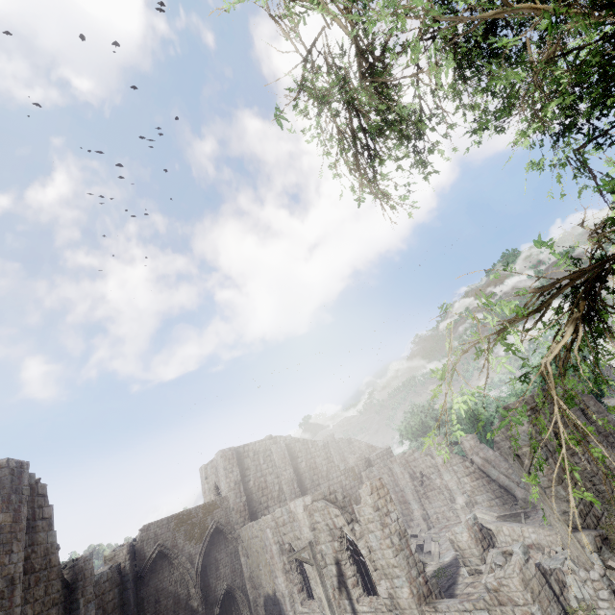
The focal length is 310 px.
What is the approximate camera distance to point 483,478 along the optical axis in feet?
77.1

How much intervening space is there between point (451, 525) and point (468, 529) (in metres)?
12.1

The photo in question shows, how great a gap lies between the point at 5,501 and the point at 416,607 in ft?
53.4

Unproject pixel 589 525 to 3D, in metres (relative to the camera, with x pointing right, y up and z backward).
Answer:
(12.21, -9.42, -13.31)

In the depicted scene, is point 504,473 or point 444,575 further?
point 504,473

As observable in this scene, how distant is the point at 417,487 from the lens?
91.0 feet

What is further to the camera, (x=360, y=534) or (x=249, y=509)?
(x=249, y=509)

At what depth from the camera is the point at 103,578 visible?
651 inches

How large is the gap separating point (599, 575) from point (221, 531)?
22479mm

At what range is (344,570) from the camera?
15211mm

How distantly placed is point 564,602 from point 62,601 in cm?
1980

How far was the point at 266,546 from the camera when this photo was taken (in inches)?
792

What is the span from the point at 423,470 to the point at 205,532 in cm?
1850

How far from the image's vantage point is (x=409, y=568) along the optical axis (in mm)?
12656

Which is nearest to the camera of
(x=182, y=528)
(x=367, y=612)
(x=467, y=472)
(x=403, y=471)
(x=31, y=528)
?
(x=31, y=528)

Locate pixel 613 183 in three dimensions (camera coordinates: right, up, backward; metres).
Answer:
(1.41, 0.57, -1.42)

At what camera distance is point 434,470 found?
87.0ft

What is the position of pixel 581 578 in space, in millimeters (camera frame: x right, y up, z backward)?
(8065, -7980, -9039)

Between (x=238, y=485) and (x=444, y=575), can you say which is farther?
(x=238, y=485)

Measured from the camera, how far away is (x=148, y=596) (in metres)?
18.7

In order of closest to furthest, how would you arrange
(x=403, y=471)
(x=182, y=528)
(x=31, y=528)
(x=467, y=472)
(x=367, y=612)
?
1. (x=31, y=528)
2. (x=367, y=612)
3. (x=182, y=528)
4. (x=467, y=472)
5. (x=403, y=471)

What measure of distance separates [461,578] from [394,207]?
19.7m

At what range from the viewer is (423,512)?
88.4 ft
